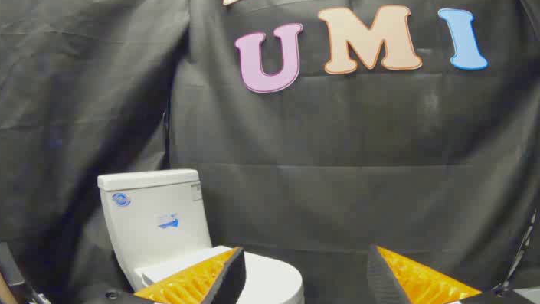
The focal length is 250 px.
What's the camera depth reading for pixel [326, 158]?
33.7 inches
I want to know how far the tank at [154, 217] is from the camera.
26.8 inches
Could you estimate how far pixel [260, 116] is from the camera?
37.5 inches
Please report the distance between the lens and the white toilet at [177, 236].
29.2 inches
How far does the camera sit from pixel [295, 201]?
35.8 inches
Which is the far one, pixel [268, 96] or pixel [273, 293]?
pixel [268, 96]
How much distance lies between the white toilet at [177, 236] and the tank at [154, 217], point to point?
4.6 inches
